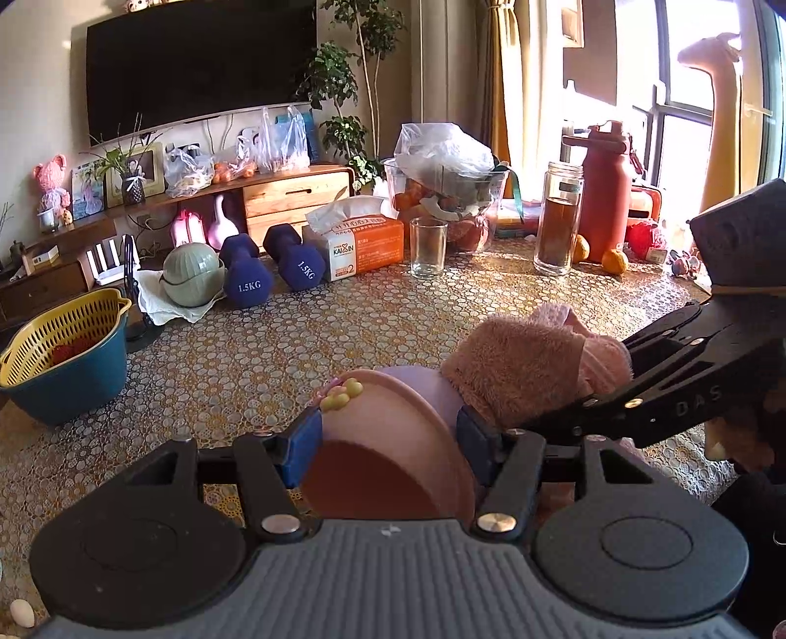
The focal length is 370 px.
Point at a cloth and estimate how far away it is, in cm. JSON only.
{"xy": [517, 369], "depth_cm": 15.6}
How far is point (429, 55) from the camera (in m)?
1.423
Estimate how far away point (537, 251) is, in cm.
54.4
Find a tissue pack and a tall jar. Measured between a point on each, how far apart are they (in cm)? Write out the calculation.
Tissue pack: pixel (367, 243), depth ≈ 51.4 cm
Tall jar: pixel (563, 187), depth ≈ 46.2 cm
Difference across the image ≈ 29.5 cm
Depth difference = 51.4 − 46.2 = 5.2 cm
Total distance = √(difference across the image² + depth difference²) = √(29.5² + 5.2²) = 30.0 cm
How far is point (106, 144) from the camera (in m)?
1.214
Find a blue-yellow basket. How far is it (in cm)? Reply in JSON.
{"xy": [91, 313], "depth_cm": 34.5}
